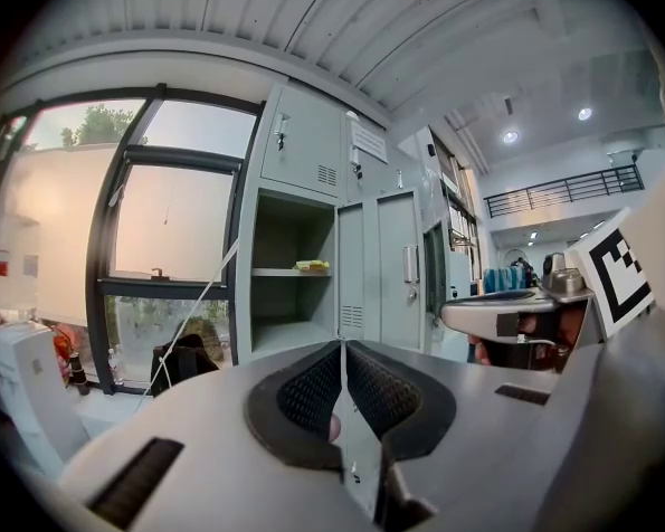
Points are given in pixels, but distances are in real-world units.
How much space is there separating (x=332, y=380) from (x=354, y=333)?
397 millimetres

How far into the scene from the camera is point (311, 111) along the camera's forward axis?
0.483 m

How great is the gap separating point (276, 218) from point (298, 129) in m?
0.384

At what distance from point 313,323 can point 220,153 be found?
4.136 ft

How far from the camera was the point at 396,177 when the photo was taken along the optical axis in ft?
2.348

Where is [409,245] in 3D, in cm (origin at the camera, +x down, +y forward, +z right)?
(-5.1, 39.3, 19.2)

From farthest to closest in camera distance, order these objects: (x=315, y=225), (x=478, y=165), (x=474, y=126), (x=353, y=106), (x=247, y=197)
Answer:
(x=478, y=165) > (x=474, y=126) > (x=353, y=106) > (x=315, y=225) > (x=247, y=197)

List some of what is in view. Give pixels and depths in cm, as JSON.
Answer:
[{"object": "packet", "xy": [311, 267], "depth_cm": 49.0}]

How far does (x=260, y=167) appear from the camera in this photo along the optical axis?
1.292 ft

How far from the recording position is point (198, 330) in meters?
0.846

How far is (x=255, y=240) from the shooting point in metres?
0.750

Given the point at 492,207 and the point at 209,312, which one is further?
the point at 492,207

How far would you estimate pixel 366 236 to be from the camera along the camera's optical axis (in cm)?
45.2

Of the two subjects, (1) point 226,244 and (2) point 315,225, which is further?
(1) point 226,244

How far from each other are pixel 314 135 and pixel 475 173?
6.638m

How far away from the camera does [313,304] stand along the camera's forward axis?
66.2 cm

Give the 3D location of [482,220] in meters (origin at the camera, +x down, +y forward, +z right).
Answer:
(-1.351, 3.963, 4.542)

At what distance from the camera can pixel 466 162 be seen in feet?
13.255
